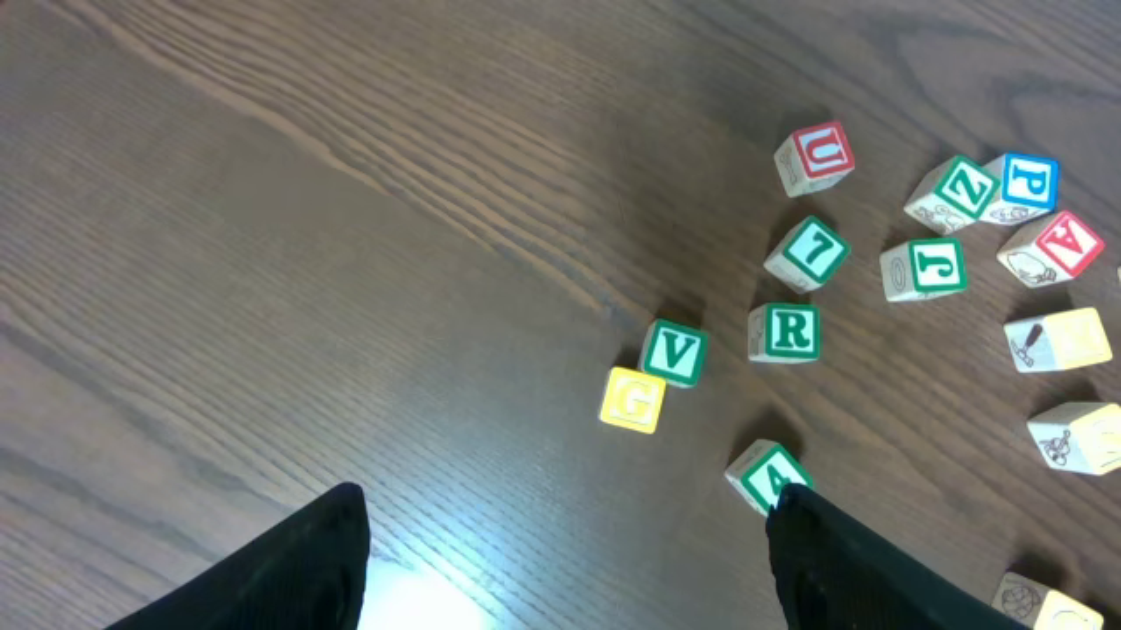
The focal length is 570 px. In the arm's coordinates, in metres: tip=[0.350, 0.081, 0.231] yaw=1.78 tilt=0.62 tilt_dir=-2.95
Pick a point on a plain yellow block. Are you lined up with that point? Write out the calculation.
Plain yellow block: at (636, 391)
Going straight down, the gripper lands at: (556, 442)
Error right in the image ~ 0.043 m
Error up in the image ~ 0.030 m
Image right, in the arm's axes = (cos(yaw), sin(yaw)) = (cos(1.78), sin(1.78)) = (-0.208, 0.978)
Image up, in the arm's axes = (-sin(yaw), cos(yaw)) = (-0.978, -0.208)
Move = error right * image right + error up * image up = 0.043 * (-0.208, 0.978) + 0.030 * (-0.978, -0.208) = (-0.038, 0.036) m
Goal = tip + move = (0.350, 0.081) + (-0.038, 0.036) = (0.312, 0.117) m
Distance to move = sqrt((-0.038)**2 + 0.036**2) = 0.052 m
Lined up (within 0.02 m)? 0.052 >= 0.02, so no
